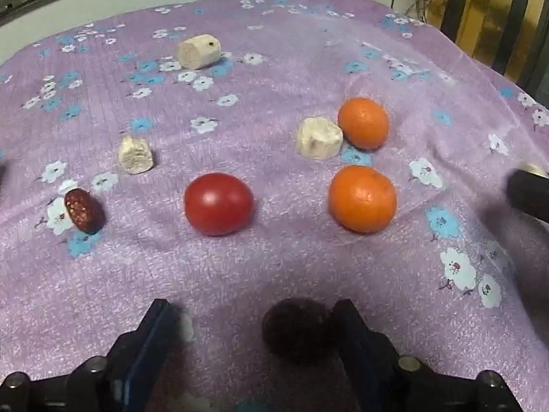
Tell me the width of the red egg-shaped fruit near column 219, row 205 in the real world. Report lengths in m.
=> 0.031 m.
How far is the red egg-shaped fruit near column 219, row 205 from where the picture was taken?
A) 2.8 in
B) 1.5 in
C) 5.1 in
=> C)
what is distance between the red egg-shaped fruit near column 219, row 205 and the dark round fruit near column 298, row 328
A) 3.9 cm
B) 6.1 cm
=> B)
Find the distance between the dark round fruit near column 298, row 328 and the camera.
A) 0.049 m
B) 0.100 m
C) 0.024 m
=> B)
